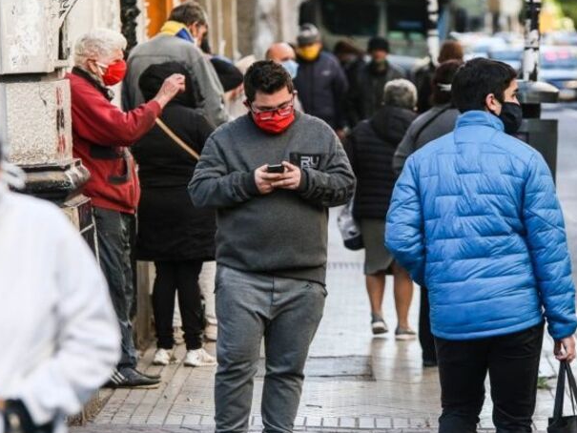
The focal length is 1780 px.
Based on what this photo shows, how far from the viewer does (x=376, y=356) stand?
10.7 m

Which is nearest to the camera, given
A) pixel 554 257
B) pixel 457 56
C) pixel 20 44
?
pixel 554 257

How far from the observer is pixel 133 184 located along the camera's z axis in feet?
30.5

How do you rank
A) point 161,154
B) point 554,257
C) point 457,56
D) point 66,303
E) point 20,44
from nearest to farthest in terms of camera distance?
point 66,303 → point 554,257 → point 20,44 → point 161,154 → point 457,56

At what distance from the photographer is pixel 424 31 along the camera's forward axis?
33446mm

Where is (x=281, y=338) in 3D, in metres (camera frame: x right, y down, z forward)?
(-0.03, 0.49, 7.14)

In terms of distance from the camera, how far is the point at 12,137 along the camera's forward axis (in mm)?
8053

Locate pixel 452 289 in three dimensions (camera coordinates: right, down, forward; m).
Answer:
(0.56, 0.25, 6.05)

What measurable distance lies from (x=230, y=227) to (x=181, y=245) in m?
2.83

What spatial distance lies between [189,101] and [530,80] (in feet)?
6.91

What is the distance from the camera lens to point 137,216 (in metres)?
9.99

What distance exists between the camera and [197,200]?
715 centimetres

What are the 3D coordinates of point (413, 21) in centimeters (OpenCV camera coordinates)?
(236, -369, 3364)

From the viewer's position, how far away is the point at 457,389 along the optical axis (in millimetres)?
6206

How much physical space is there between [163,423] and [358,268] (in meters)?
7.02

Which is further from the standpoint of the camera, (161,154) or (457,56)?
(457,56)

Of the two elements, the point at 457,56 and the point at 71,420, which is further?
the point at 457,56

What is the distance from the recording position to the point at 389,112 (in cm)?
1095

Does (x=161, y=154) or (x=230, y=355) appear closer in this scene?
(x=230, y=355)

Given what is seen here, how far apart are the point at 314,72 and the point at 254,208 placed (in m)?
12.1

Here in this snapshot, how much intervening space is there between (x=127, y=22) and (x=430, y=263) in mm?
5667

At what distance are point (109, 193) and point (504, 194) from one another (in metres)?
3.49

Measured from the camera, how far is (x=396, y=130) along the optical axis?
428 inches
